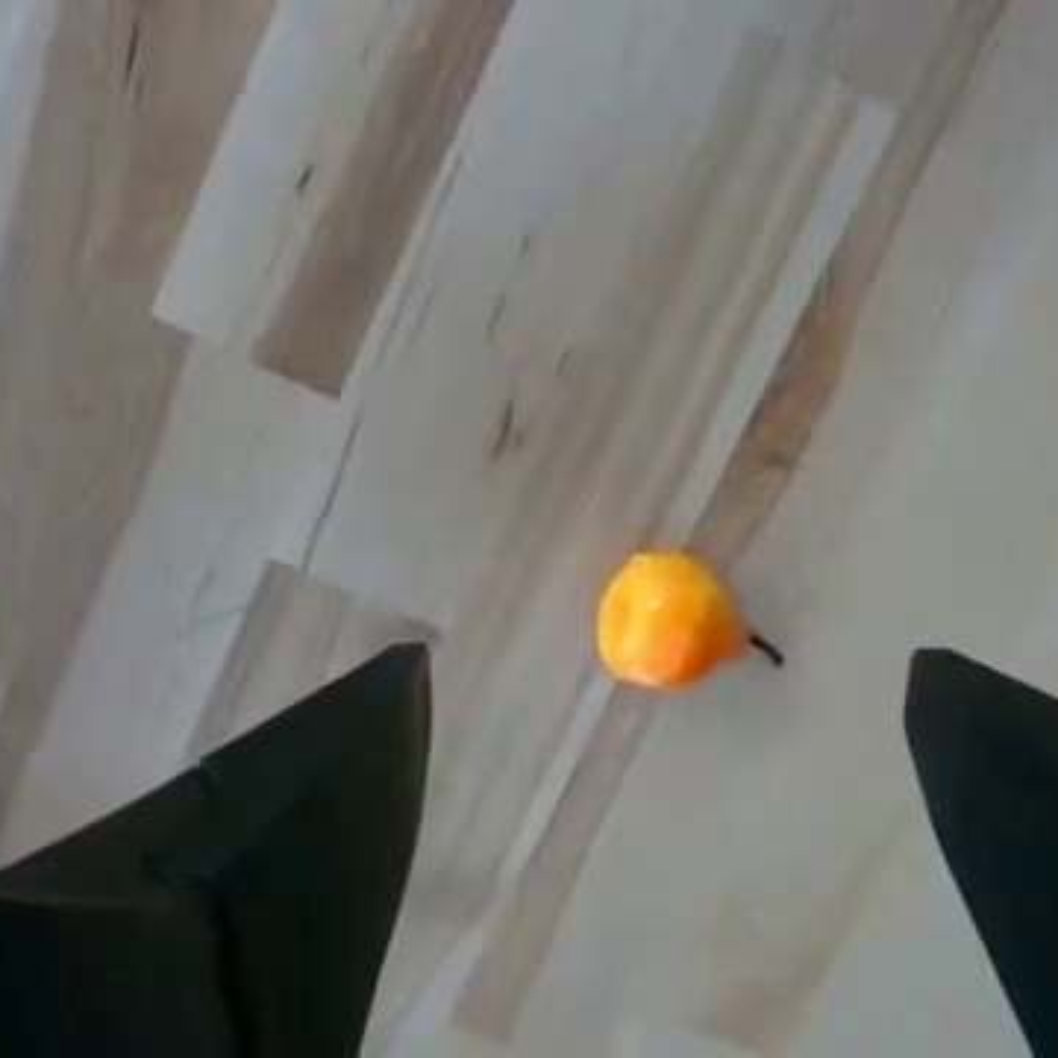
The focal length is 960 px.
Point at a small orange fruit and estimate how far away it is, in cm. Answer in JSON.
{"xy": [665, 621], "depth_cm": 20.7}
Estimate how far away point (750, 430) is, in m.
0.227
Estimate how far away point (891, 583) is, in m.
0.239
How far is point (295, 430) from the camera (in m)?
0.214
